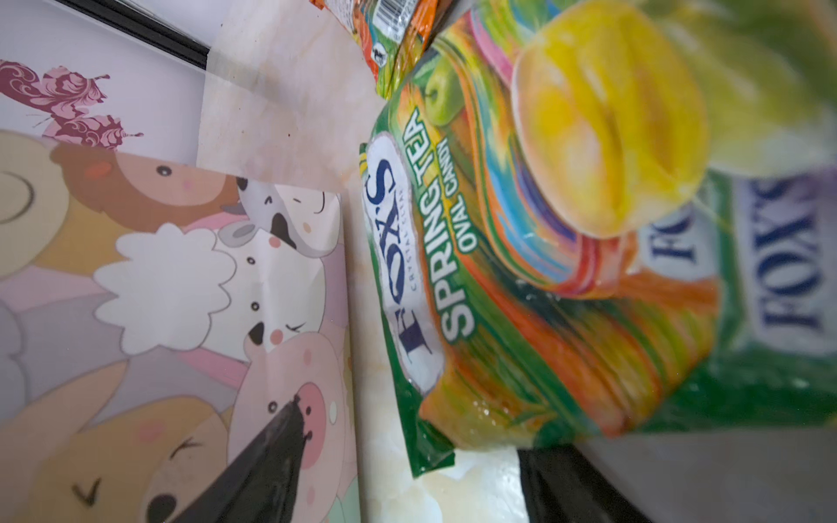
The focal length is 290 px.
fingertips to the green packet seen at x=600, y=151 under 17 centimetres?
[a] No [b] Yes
b
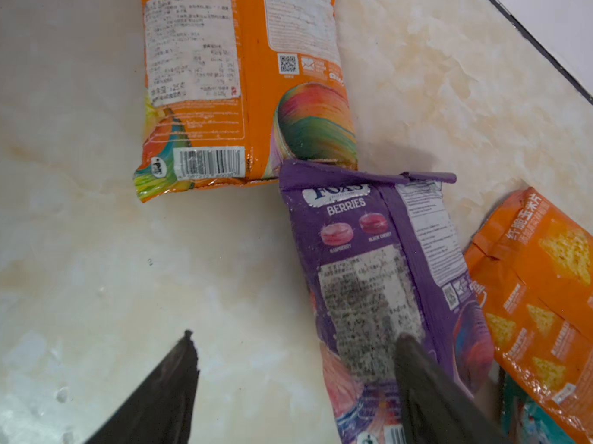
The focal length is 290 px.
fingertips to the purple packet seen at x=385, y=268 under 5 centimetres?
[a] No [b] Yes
a
